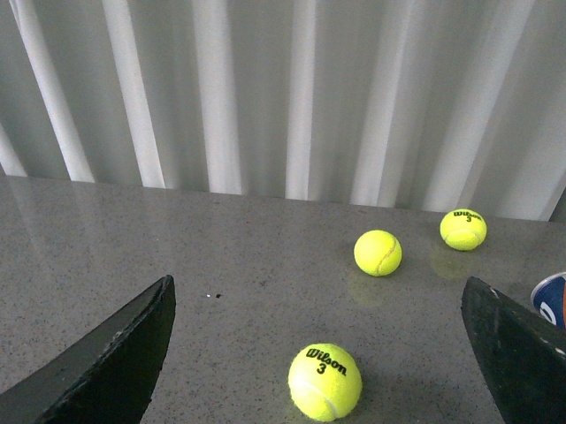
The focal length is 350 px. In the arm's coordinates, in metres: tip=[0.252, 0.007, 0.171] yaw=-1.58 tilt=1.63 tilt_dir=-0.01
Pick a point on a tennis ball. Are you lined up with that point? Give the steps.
Tennis ball: pixel (325, 379)
Going straight down, the gripper lands: below the picture
Error right in the picture ≈ 0.034 m
Error up in the picture ≈ 0.132 m
Picture right, in the arm's axes = (cos(yaw), sin(yaw)) = (cos(-1.58), sin(-1.58)) = (-0.009, -1.000)
Picture up, in the arm's axes = (-sin(yaw), cos(yaw)) = (1.000, -0.009)
Move = error right × picture right + error up × picture up = 0.034 × (-0.009, -1.000) + 0.132 × (1.000, -0.009) = (0.132, -0.035) m
Target = tip + move = (0.252, 0.007) + (0.132, -0.035) = (0.384, -0.028) m
Distance to move = √(0.132² + (-0.035)²) = 0.137 m
Lined up (within 0.02 m)? 0.137 ≥ 0.02, so no
